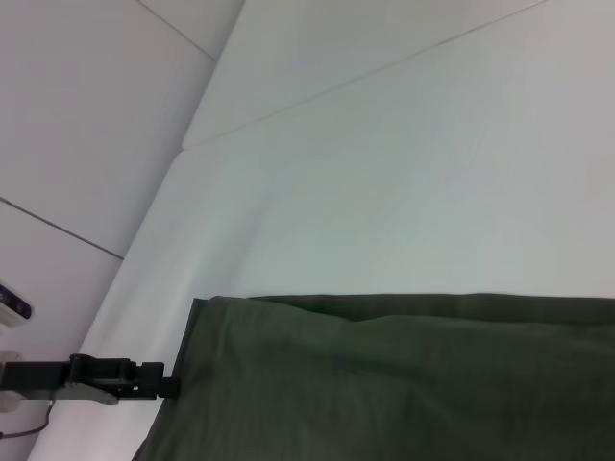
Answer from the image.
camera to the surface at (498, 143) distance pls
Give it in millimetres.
around 416 mm
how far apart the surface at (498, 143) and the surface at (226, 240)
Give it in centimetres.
around 35.7 cm
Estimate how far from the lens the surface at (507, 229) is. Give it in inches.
around 14.6 in
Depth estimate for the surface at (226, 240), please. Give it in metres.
around 0.677 m
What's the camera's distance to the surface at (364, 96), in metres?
around 0.593 m
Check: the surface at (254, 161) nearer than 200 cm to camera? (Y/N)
Y
